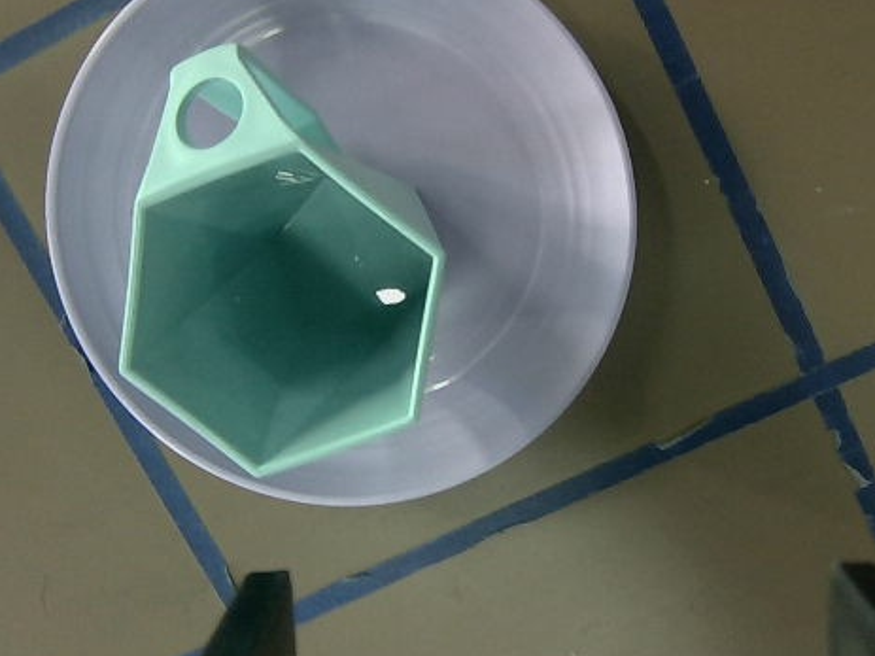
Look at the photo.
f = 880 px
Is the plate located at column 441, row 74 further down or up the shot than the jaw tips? up
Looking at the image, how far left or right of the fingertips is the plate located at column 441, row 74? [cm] 3.0 centimetres left
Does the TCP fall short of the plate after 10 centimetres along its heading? yes
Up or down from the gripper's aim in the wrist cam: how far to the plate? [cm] 10.9 centimetres up
